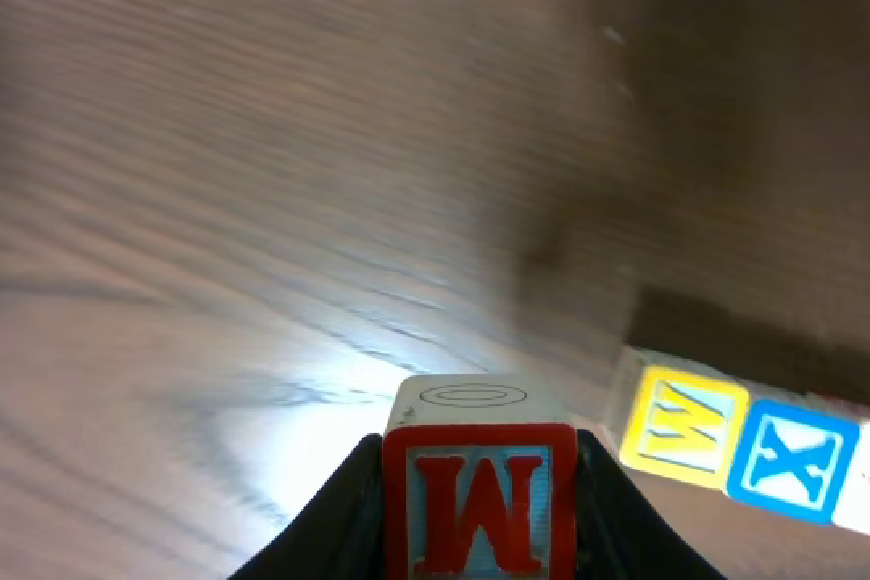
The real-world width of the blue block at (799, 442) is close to 3cm.
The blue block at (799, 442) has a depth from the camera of 14cm.
